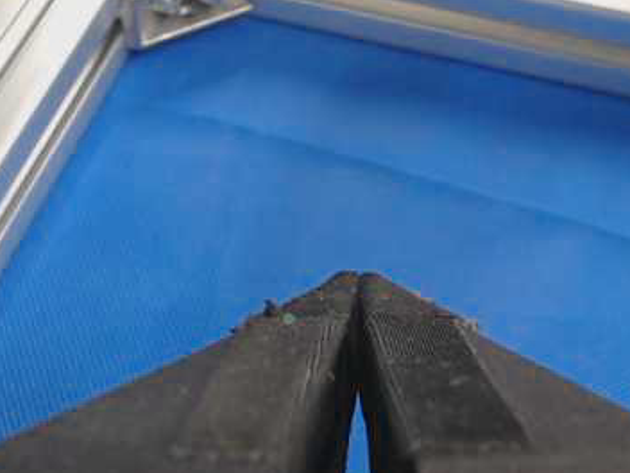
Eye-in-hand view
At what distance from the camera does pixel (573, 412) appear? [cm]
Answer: The depth is 8.7 cm.
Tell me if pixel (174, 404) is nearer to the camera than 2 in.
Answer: no
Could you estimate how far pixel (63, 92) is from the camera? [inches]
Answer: Roughly 10.9 in from the viewpoint.
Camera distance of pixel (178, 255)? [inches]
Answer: I'd say 10.7 in.
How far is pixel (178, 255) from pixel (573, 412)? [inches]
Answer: Around 7.5 in.
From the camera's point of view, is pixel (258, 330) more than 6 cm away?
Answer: yes
